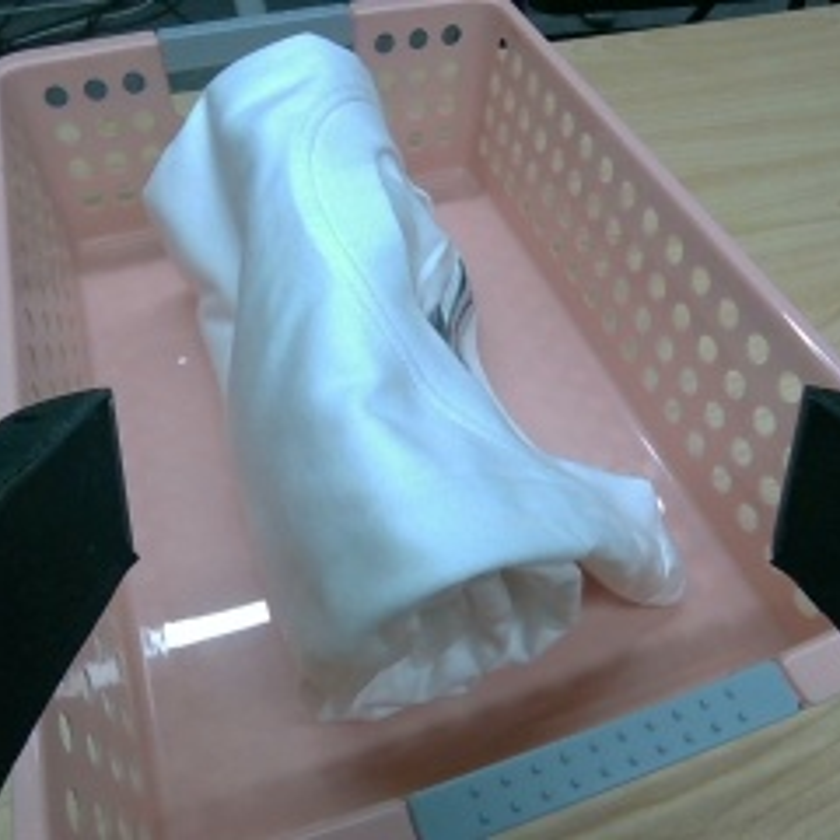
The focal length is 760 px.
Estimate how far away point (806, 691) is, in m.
0.148
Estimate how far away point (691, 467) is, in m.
0.260
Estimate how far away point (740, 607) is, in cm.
24.3
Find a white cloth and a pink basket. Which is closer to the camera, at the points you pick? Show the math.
White cloth: at (432, 526), depth ~ 15.6 cm
Pink basket: at (652, 355), depth ~ 26.9 cm
Compare the depths: 15.6 < 26.9
Answer: white cloth
